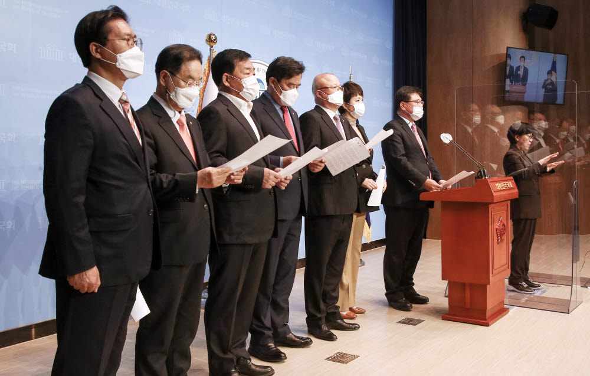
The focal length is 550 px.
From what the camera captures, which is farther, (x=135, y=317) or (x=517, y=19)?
(x=517, y=19)

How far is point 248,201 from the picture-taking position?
263cm

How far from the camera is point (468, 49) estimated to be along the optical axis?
319 inches

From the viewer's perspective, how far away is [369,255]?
7.00 meters

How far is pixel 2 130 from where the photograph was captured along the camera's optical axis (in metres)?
3.40

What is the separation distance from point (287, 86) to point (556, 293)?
2815mm

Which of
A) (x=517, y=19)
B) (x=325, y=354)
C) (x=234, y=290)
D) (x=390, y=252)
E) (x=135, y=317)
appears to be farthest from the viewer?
(x=517, y=19)

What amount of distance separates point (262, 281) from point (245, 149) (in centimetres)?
79

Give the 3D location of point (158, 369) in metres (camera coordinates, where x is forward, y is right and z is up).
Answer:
(2.18, -0.54, -0.72)

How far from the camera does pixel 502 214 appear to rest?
13.2ft

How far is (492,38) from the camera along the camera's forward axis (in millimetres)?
7949

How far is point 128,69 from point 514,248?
3714 millimetres

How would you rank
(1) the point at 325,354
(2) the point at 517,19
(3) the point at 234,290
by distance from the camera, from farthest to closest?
(2) the point at 517,19 → (1) the point at 325,354 → (3) the point at 234,290

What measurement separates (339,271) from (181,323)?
148cm

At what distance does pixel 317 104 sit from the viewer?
3.63 m

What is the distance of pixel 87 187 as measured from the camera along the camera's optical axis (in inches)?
69.7

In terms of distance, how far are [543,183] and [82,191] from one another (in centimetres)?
396

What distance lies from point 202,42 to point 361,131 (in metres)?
1.83

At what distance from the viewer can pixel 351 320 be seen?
3988 mm

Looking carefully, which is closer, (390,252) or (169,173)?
(169,173)

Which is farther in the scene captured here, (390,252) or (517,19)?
(517,19)

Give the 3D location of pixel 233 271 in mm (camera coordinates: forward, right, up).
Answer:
(2582, -287, -391)

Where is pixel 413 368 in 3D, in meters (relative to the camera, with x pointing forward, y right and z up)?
(2.96, 0.64, -0.97)
